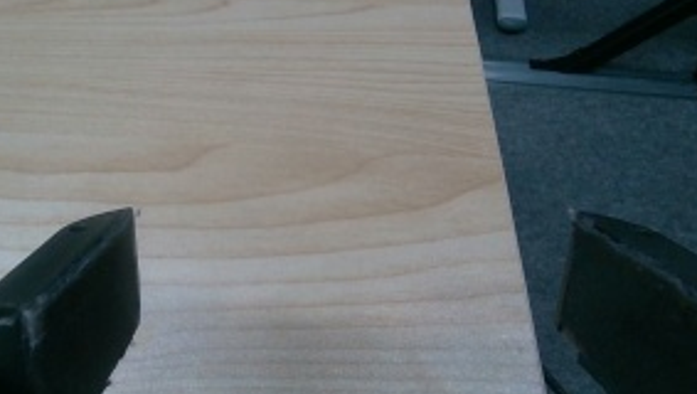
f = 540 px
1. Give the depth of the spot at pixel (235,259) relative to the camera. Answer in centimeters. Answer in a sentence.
The camera is separated from the spot at pixel (235,259) by 14.5 cm.
